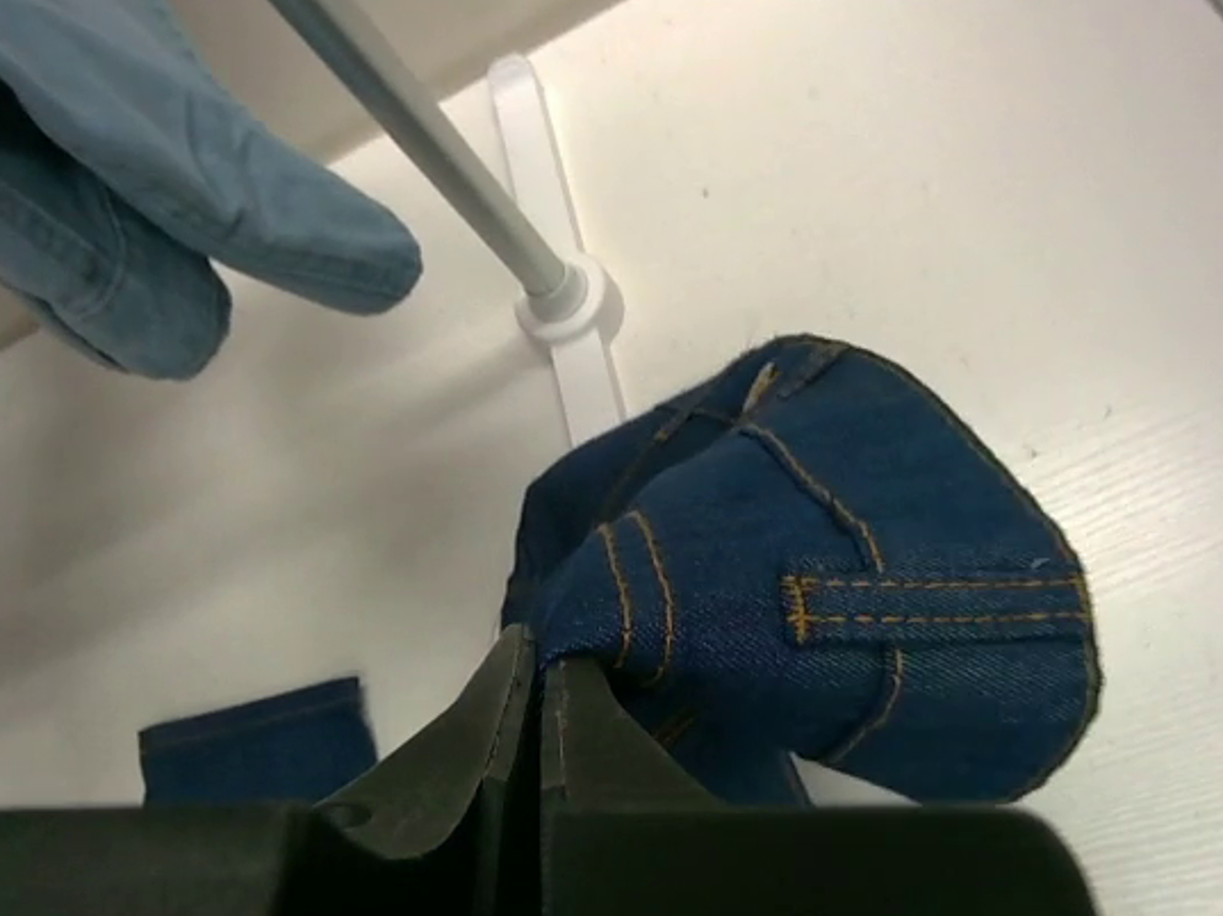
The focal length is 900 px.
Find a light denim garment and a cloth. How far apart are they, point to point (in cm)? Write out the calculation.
Light denim garment: at (37, 117), depth ≈ 23.1 cm
Cloth: at (299, 743), depth ≈ 49.6 cm
Difference in the image plane ≈ 22.6 cm
Depth difference = 49.6 - 23.1 = 26.5 cm
Total distance = sqrt(difference in the image plane^2 + depth difference^2) = sqrt(22.6^2 + 26.5^2) = 34.8 cm
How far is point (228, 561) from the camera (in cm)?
55.5
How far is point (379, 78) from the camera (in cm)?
33.2
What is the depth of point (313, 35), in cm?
30.9
